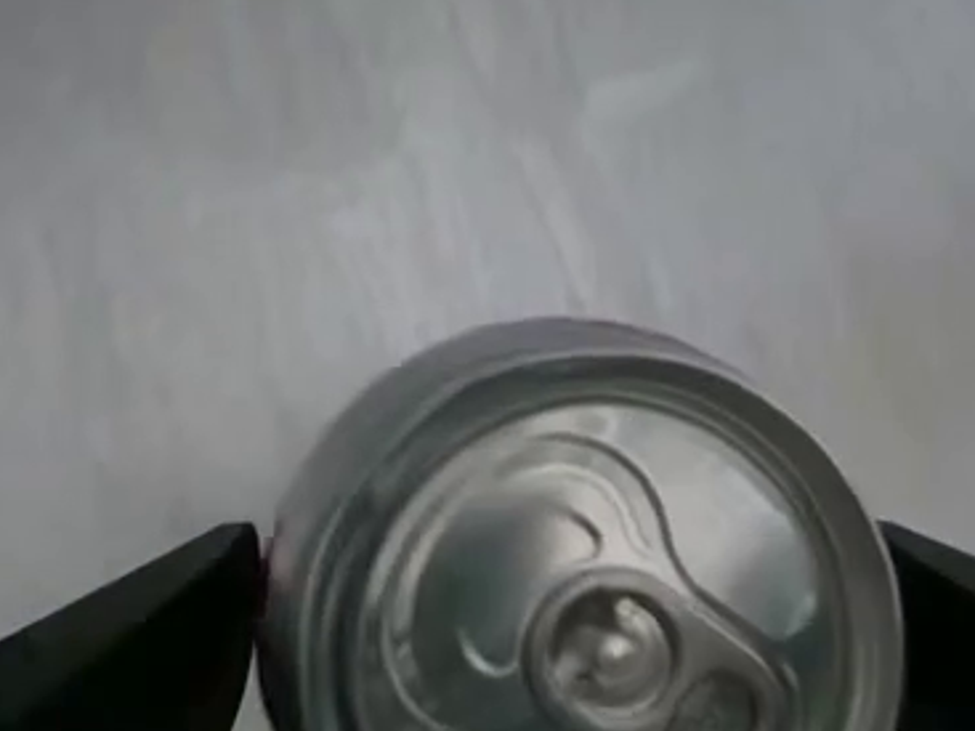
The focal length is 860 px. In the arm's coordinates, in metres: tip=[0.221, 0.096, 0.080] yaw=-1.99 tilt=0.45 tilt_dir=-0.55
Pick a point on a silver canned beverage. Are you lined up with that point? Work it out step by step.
Silver canned beverage: pixel (583, 604)
Where the gripper would land: (568, 564)
Gap right in the image ≈ -0.003 m
Gap up in the image ≈ -0.001 m
Image right, in the arm's axes = (cos(yaw), sin(yaw)) = (cos(-1.99), sin(-1.99)) = (-0.407, -0.913)
Image up, in the arm's axes = (-sin(yaw), cos(yaw)) = (0.913, -0.407)
Move = gap right × image right + gap up × image up = -0.003 × (-0.407, -0.913) + (-0.001) × (0.913, -0.407) = (0.000, 0.003) m
New position = tip + move = (0.221, 0.096) + (0.000, 0.003) = (0.221, 0.099) m
Distance to move = √(0.000² + 0.003²) = 0.003 m
Lined up (within 0.02 m)? 0.003 < 0.02, so yes
